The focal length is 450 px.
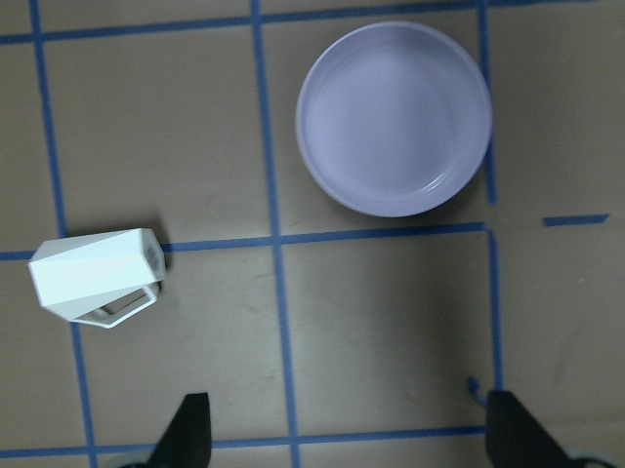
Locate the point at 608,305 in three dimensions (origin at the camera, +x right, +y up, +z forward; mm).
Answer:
(330, -82, 509)

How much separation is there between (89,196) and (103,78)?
12.9 centimetres

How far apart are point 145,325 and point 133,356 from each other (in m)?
0.041

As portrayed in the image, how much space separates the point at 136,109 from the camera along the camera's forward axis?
48.9 cm

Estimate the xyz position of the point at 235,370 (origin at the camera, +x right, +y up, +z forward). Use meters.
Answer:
(-0.093, -0.158, 0.521)

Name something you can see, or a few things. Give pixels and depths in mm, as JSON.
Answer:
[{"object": "cup", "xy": [96, 271], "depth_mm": 441}]

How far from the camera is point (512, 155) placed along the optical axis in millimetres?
491

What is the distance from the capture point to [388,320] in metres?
0.513

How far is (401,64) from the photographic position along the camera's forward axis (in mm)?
478

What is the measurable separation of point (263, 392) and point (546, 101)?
451 millimetres

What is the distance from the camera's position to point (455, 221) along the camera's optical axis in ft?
1.640

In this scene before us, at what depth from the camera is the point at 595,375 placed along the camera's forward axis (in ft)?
1.698

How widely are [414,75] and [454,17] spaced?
0.242ft

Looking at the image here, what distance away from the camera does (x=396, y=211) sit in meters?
0.481

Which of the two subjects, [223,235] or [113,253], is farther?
[223,235]

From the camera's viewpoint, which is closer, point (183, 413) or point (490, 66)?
point (183, 413)

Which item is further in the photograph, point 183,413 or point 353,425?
point 353,425

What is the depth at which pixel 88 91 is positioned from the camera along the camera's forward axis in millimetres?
488
